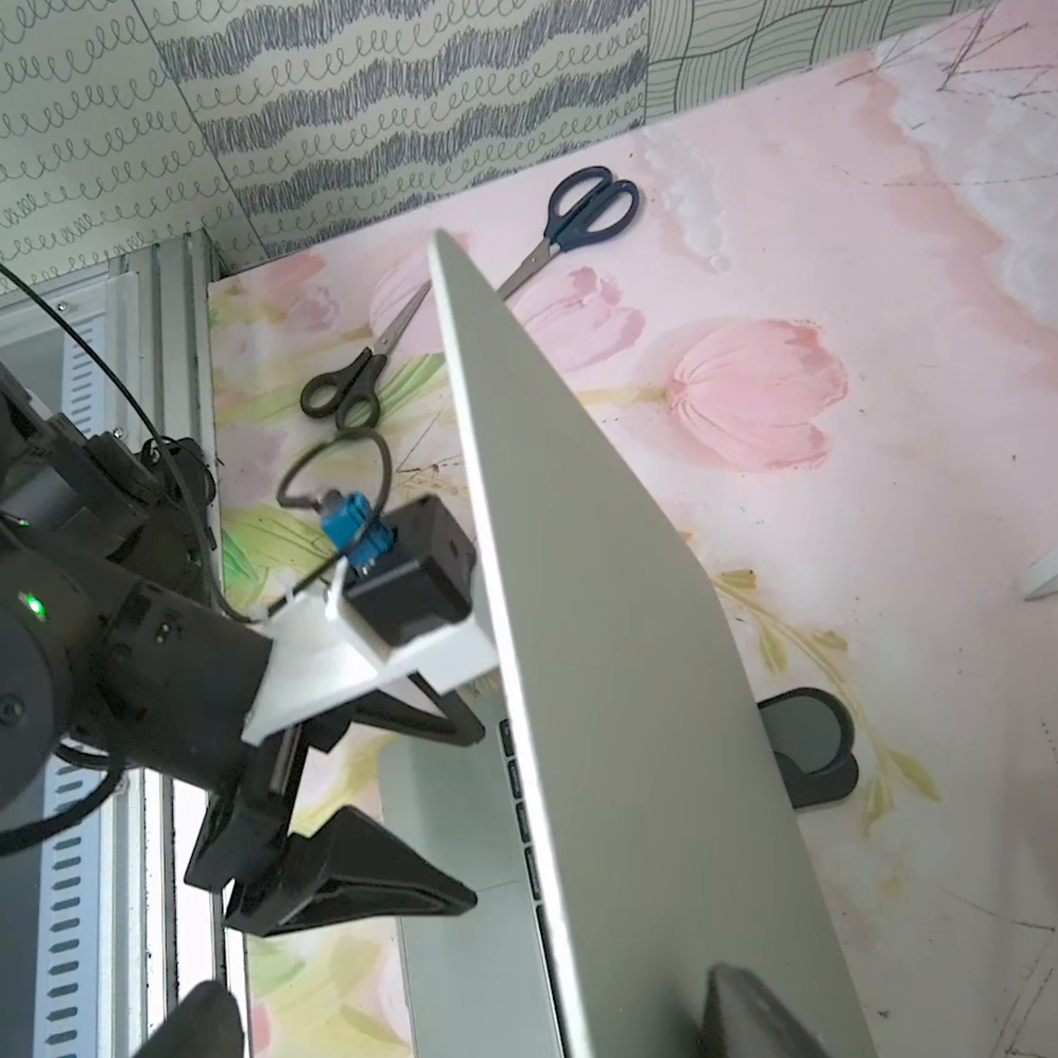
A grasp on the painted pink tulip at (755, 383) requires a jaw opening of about 4.3 inches.
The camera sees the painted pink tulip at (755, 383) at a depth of 18.2 inches.
